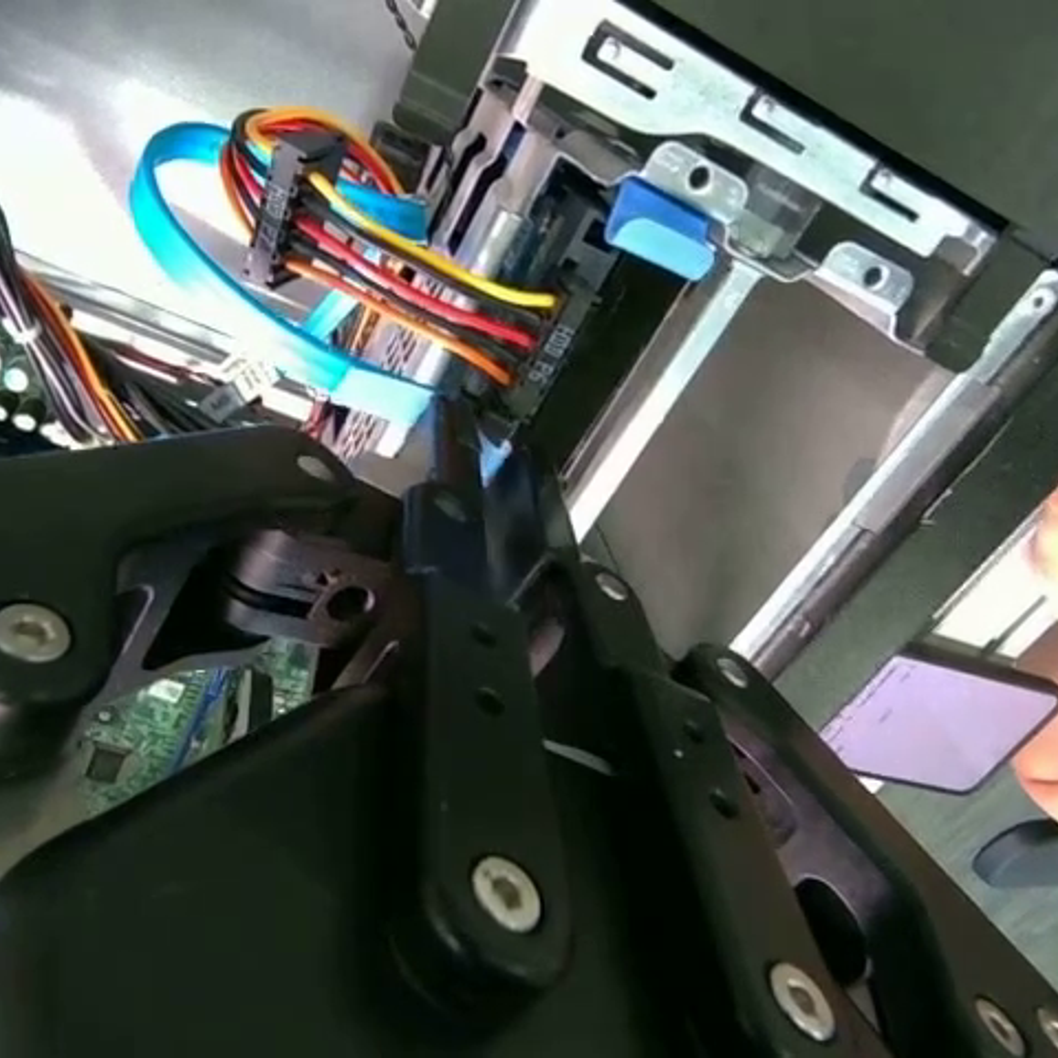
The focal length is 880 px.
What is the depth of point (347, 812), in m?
0.07
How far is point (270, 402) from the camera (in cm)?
26.8
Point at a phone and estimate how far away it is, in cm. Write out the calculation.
Pixel: (942, 717)
Endpoints: (879, 779), (995, 664)
Size in pixels = sqrt((995 - 879)**2 + (779 - 664)**2) = 163 px
Real size ~ 8.1 cm
Distance from the camera = focal length * real size / size in pixels = 880 * 8.1 / 163 = 43.7 cm
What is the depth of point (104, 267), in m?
0.29
